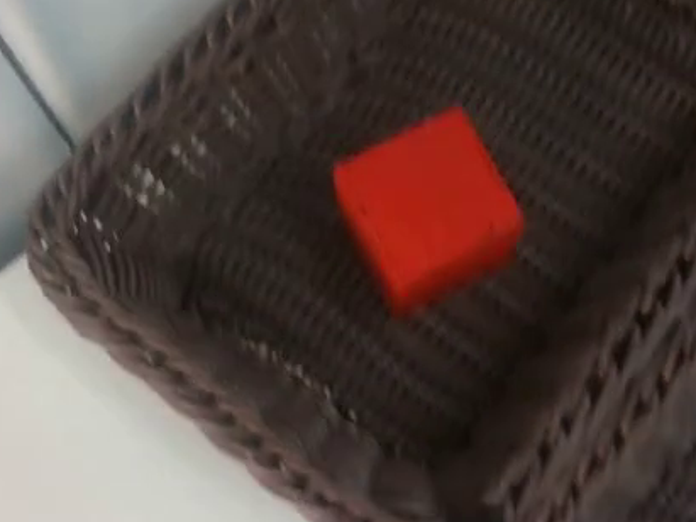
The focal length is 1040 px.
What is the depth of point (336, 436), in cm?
36.5
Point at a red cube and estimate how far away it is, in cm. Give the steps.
Pixel: (429, 205)
Edge pixels: (395, 138), (467, 282)
Apparent size = √((467 − 395)² + (282 − 138)²) = 161 px
Physical size ≈ 5.9 cm
Distance from the camera = focal length × physical size / apparent size = 1040 × 5.9 / 161 = 38.1 cm
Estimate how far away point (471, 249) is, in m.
0.351
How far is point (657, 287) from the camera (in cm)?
34.7
